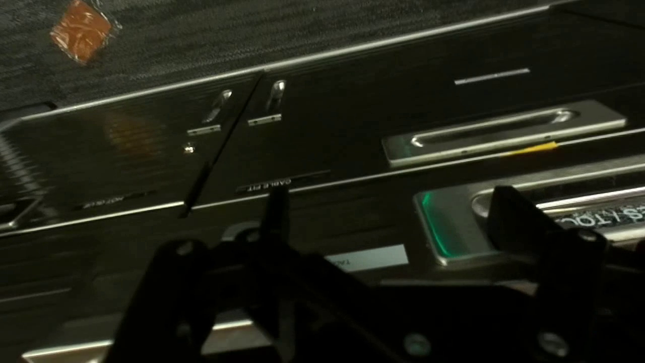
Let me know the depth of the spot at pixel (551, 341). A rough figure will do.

The image puts the spot at pixel (551, 341) at a depth of 68 mm.

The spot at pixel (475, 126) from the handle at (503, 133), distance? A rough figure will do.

A string stretched from the spot at pixel (475, 126) to the handle at (503, 133) would measure 27 mm.

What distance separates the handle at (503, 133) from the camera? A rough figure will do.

The handle at (503, 133) appears at a camera distance of 316 mm.

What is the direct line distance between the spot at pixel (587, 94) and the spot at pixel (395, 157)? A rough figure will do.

The spot at pixel (395, 157) lies at a distance from the spot at pixel (587, 94) of about 197 mm.

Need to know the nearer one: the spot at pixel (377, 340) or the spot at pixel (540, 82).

Of the spot at pixel (377, 340) and the spot at pixel (540, 82), the lower depth value goes to the spot at pixel (377, 340).

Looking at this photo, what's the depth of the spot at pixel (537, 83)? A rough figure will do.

Measured from the camera, the spot at pixel (537, 83) is 388 mm away.

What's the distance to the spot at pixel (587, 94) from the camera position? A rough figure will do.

From the lens, the spot at pixel (587, 94) is about 346 mm away.

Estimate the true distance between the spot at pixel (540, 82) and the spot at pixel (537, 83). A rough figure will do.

Going straight from the spot at pixel (540, 82) to the spot at pixel (537, 83) covers 2 mm.

